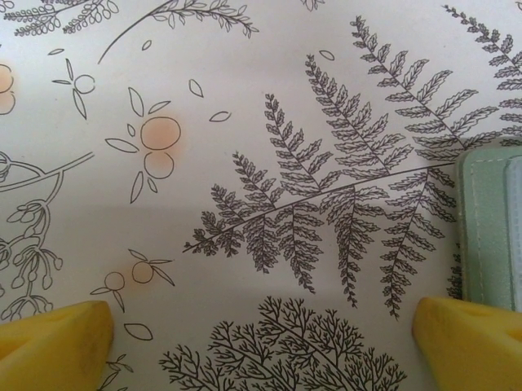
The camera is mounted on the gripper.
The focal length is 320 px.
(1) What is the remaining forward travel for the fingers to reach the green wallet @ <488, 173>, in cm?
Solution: 1.7 cm
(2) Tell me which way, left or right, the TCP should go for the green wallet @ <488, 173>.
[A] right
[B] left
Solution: [A]
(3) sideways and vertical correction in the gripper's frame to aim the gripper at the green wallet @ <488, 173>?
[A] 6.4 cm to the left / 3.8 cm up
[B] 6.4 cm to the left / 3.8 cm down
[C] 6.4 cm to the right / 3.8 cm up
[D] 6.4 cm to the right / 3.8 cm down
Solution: [C]
